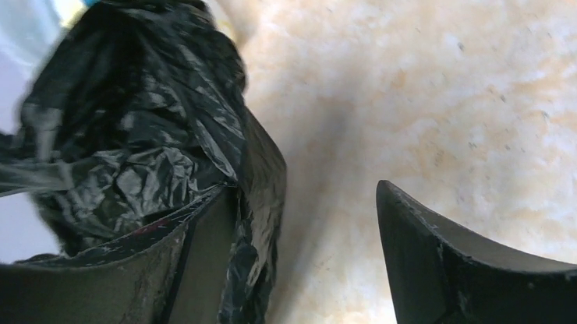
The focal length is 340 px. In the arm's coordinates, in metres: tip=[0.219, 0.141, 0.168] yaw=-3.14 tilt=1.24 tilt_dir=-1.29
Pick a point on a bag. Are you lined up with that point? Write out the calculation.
Bag: at (141, 156)
Going straight down, the gripper lands at: (430, 207)
Error right in the picture ~ -0.081 m
Error up in the picture ~ 0.018 m
Picture right, in the arm's axes = (cos(yaw), sin(yaw)) = (cos(-3.14), sin(-3.14)) = (-1.000, -0.002)
Picture up, in the arm's axes = (-sin(yaw), cos(yaw)) = (0.002, -1.000)
Move = error right * picture right + error up * picture up = -0.081 * (-1.000, -0.002) + 0.018 * (0.002, -1.000) = (0.081, -0.018) m
New position = tip + move = (0.219, 0.141) + (0.081, -0.018) = (0.300, 0.123) m
Length of the move = sqrt(0.081**2 + (-0.018)**2) = 0.083 m
Lined up (within 0.02 m)? 0.083 >= 0.02, so no
